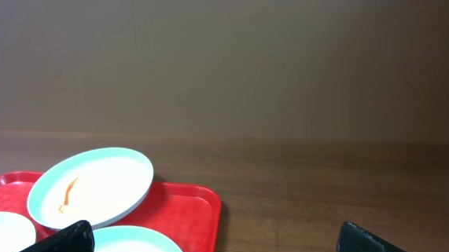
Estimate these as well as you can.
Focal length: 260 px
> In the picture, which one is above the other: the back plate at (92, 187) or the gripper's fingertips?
In the picture, the back plate at (92, 187) is above the gripper's fingertips.
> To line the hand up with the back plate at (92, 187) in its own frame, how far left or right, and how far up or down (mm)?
The gripper should go 203 millimetres to the left and 171 millimetres down.
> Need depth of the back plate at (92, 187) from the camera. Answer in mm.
Looks like 415 millimetres.
